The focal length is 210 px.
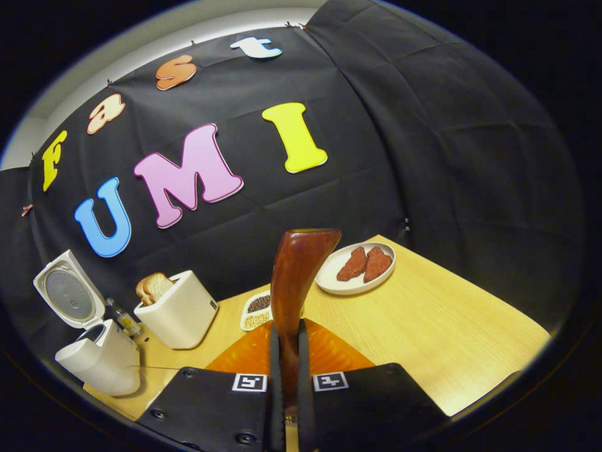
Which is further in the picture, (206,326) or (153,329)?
(206,326)

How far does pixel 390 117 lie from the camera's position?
59.3cm

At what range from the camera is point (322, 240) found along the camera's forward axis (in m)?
0.10

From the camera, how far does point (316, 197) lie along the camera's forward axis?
26.71 inches

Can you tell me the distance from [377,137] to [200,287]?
33.93 inches

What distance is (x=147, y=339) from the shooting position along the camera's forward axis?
0.42 metres

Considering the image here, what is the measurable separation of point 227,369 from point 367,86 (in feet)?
3.05

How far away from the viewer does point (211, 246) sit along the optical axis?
638mm

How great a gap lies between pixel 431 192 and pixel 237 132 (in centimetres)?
72.1

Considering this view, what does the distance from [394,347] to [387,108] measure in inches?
31.75

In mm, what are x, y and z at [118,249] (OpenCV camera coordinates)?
(-729, 103, 550)

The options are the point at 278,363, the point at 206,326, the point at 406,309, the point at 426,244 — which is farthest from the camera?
the point at 426,244

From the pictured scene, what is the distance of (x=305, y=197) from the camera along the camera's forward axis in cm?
67.1

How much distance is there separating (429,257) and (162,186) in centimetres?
108.5

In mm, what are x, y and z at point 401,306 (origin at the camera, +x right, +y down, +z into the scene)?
(173, 152, 283)

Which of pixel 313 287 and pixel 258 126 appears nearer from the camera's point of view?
pixel 313 287

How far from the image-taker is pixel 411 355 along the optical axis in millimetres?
182

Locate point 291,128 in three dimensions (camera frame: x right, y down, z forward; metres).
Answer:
(-0.028, -0.385, 0.623)

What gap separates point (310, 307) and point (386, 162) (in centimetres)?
65.9

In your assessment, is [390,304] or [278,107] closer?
[390,304]

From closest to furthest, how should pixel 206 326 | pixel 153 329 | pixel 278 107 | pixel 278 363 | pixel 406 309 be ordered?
pixel 278 363, pixel 406 309, pixel 153 329, pixel 206 326, pixel 278 107

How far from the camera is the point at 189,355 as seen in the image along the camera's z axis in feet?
1.08

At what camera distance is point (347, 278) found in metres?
0.42
